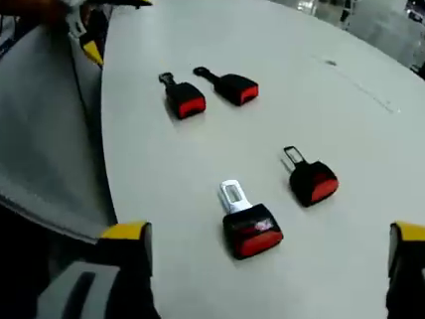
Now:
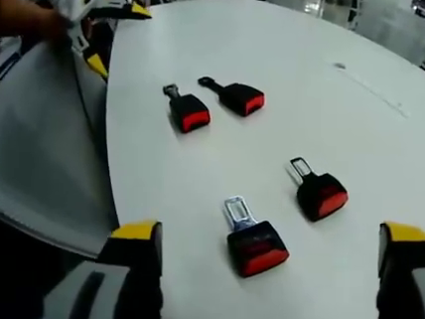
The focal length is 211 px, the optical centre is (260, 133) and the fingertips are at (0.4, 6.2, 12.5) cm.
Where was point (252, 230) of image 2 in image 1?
[247, 212]
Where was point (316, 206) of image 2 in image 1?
[308, 192]
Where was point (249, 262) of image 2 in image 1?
[244, 244]
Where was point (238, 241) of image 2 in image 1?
[233, 224]
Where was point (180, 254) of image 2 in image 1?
[174, 239]
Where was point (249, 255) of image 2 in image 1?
[245, 237]
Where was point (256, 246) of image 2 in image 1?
[251, 228]
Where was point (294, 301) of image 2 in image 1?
[289, 285]
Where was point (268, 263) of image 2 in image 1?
[263, 245]
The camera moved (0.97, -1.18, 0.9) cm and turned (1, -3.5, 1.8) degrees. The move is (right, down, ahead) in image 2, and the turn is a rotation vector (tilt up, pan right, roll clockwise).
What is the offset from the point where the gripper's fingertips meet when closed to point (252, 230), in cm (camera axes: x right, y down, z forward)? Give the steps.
In image 1: (247, 212)
Lens distortion: too large to triangulate
Depth ≈ 19.0 cm
Right of the camera ≈ -0.8 cm
Down from the camera ≈ 9.4 cm
Offset = (right, down, depth) - fingertips = (-0.8, 9.4, 19.0) - (0.4, 6.2, 12.5) = (-1.2, 3.2, 6.5) cm
Between the fingers? no
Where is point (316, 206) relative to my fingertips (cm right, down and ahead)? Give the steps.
In image 1: (308, 192)
Lens distortion: too large to triangulate
Depth ≈ 21.3 cm
Right of the camera ≈ 6.0 cm
Down from the camera ≈ 7.9 cm
Offset = (right, down, depth) - fingertips = (6.0, 7.9, 21.3) - (0.4, 6.2, 12.5) = (5.6, 1.7, 8.8) cm
Between the fingers? no
